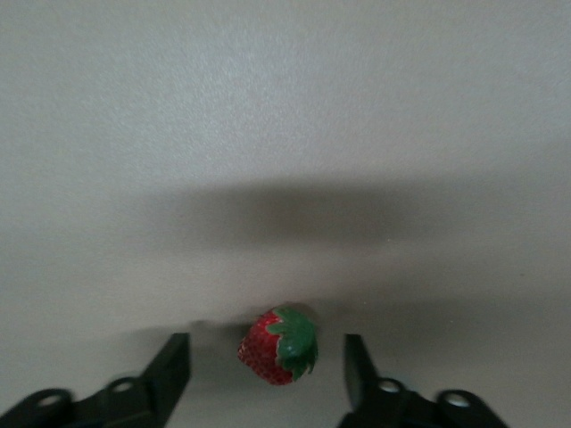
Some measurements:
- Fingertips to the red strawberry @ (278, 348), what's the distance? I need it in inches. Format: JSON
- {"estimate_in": 0.7}
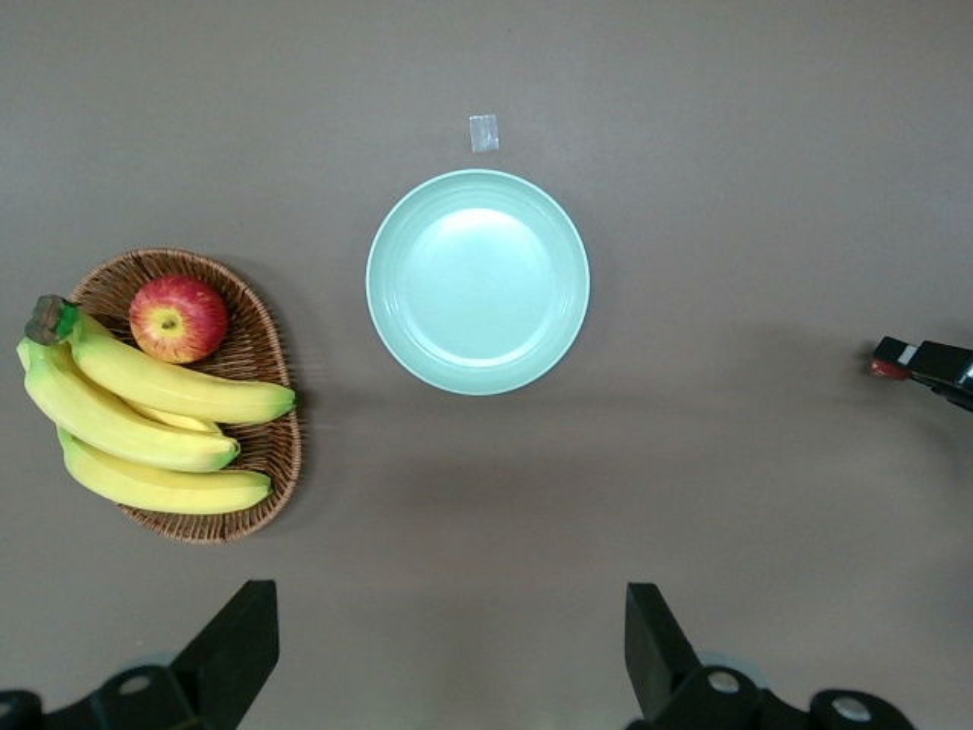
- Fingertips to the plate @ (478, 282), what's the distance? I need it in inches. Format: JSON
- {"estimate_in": 15.8}
